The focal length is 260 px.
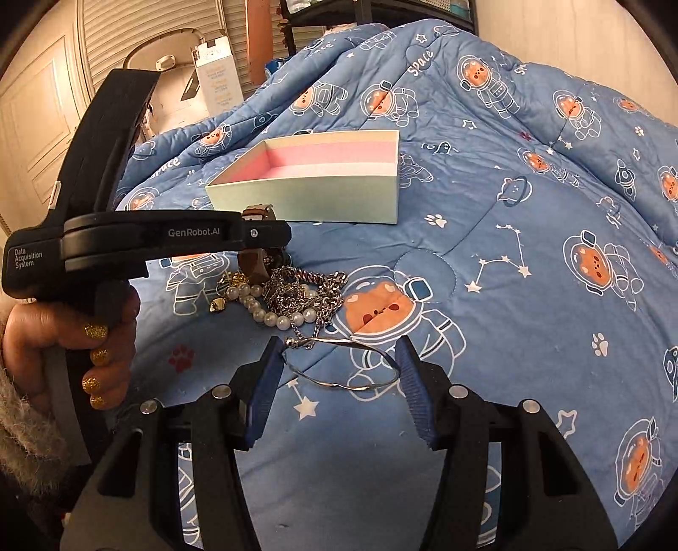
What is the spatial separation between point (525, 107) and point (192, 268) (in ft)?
1.78

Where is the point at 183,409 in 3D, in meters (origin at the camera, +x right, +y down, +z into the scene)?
(-0.051, 0.045, 0.066)

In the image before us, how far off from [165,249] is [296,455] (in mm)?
113

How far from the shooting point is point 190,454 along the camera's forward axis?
0.340 feet

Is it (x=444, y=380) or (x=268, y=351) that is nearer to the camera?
(x=444, y=380)

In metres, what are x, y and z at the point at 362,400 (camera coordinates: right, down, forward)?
(0.013, 0.069, 0.128)

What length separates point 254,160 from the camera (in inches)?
12.89

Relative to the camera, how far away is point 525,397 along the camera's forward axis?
11.0 centimetres

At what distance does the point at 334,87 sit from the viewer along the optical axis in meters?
0.38

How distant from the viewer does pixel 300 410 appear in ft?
0.42

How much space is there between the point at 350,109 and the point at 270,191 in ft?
0.98

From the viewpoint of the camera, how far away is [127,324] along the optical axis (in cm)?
10.1

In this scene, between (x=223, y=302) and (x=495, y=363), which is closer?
(x=495, y=363)

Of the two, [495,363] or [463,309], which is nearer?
[495,363]

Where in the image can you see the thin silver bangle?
[343, 373]

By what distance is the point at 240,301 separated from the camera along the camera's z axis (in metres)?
0.19

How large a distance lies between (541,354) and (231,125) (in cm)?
57.0

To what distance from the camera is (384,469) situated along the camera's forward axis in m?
0.10
